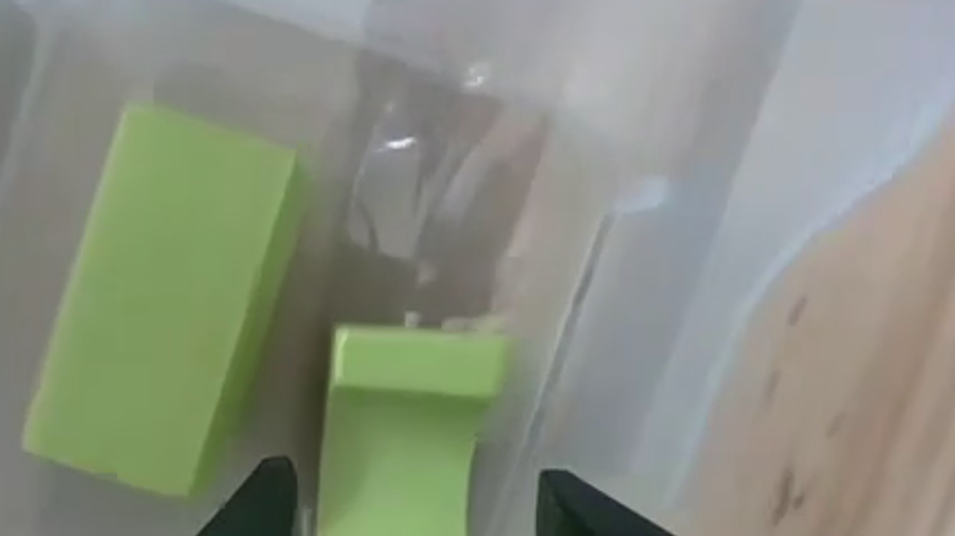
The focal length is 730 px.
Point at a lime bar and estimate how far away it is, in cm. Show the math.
Position in the image: (188, 246)
Endpoints: (114, 477), (223, 129)
Size in the image = sqrt((223 - 114)**2 + (477 - 129)**2) = 365 px
Physical size ~ 5.8 cm
Depth = focal length * physical size / size in the image = 730 * 5.8 / 365 = 11.6 cm
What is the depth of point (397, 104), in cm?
14.9
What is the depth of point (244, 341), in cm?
12.4
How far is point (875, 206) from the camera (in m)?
0.157
